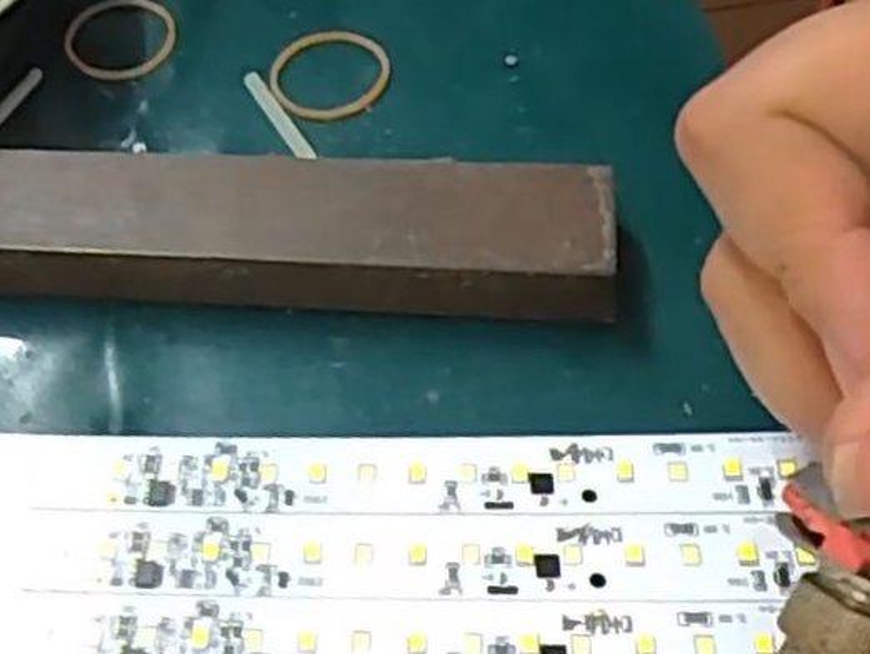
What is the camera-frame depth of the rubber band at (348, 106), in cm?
30.0
